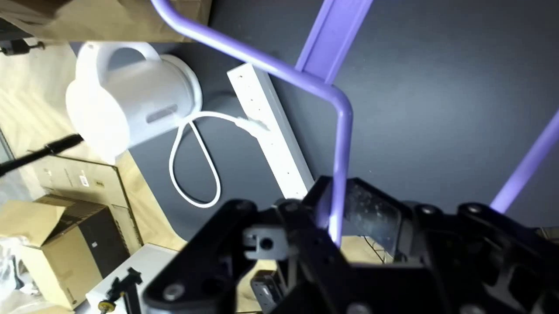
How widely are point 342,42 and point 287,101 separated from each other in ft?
1.293

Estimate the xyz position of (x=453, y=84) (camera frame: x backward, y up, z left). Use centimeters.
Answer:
(-42.0, 9.7, -22.6)

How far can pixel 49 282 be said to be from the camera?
7.557 ft

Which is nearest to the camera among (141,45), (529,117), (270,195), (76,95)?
(529,117)

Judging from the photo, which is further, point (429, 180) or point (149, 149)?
point (149, 149)

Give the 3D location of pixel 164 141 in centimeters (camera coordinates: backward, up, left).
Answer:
(-70.9, 4.0, 25.7)

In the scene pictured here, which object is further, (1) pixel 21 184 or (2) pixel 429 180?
(1) pixel 21 184

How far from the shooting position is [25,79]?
2.222 m

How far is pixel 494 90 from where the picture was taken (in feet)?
1.324

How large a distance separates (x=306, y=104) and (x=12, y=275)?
3.240 meters

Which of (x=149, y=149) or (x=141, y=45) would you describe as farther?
(x=149, y=149)

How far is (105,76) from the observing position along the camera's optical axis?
1.537ft

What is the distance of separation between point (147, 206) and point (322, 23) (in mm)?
2412

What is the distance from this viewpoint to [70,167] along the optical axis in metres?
2.485

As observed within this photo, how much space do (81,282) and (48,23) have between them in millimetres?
2671

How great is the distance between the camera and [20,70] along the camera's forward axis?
2198 millimetres

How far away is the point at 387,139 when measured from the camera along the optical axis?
0.491 metres

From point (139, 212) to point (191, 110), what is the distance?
205.9 cm

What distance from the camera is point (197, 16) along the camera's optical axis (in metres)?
0.463

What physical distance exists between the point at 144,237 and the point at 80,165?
72.9 centimetres

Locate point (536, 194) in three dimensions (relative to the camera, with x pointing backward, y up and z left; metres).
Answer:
(-0.436, -0.049, -0.347)

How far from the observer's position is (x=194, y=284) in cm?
8.5

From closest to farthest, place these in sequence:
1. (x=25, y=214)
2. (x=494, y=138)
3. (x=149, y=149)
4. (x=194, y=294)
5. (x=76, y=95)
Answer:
(x=194, y=294) < (x=494, y=138) < (x=76, y=95) < (x=149, y=149) < (x=25, y=214)
